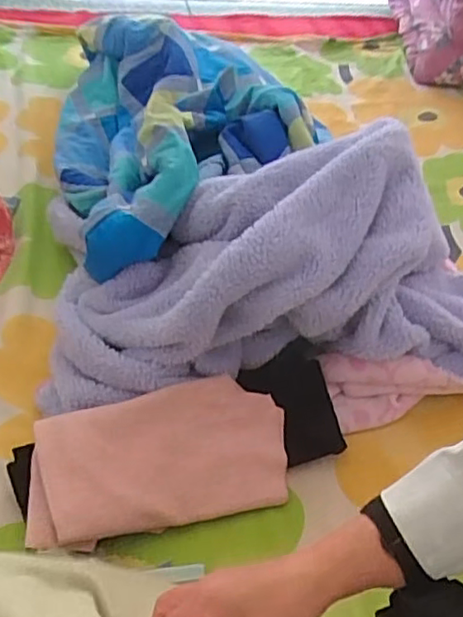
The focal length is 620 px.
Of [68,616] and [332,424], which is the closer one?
[68,616]

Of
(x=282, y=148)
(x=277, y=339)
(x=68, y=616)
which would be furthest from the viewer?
(x=282, y=148)

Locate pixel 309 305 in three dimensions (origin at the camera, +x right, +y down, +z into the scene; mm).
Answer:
(85, -2, 675)

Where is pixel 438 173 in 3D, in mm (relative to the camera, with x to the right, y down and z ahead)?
(391, -252, 1181)

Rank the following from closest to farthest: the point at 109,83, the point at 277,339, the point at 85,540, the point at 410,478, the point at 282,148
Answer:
the point at 410,478 < the point at 85,540 < the point at 277,339 < the point at 282,148 < the point at 109,83

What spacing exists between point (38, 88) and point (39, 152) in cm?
26.8

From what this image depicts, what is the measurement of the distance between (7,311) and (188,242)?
279 mm

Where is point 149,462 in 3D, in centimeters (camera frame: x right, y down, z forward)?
(-8.4, 15.9, 63.6)

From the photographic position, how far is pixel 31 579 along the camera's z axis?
19.33 inches

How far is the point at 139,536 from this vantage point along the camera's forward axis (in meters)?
0.616

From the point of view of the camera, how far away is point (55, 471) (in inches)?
24.65

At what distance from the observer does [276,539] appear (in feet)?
2.095

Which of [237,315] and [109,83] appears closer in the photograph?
[237,315]

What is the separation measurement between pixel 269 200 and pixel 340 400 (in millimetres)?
253

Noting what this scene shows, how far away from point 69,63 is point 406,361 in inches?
41.36

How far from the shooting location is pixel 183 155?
2.502 feet

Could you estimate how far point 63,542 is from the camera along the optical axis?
1.910 ft

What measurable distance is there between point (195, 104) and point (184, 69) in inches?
5.99

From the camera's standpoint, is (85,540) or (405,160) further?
(405,160)

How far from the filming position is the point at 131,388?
0.689 m

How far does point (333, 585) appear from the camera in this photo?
0.379m

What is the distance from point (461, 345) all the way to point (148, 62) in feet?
2.351

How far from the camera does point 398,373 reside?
2.430ft
